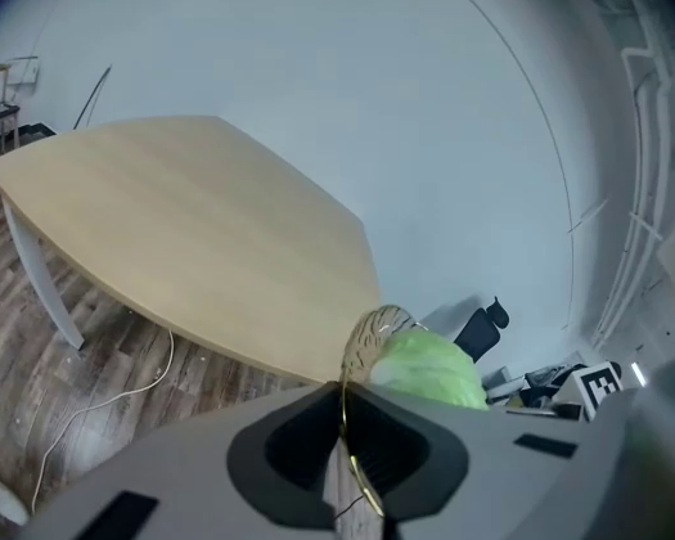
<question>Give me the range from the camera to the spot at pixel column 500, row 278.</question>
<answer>1.449 m</answer>
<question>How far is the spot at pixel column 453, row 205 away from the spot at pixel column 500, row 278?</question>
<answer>0.952 m</answer>
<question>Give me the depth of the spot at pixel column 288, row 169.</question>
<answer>0.881 m</answer>
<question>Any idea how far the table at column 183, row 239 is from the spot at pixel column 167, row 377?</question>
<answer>0.719 m</answer>
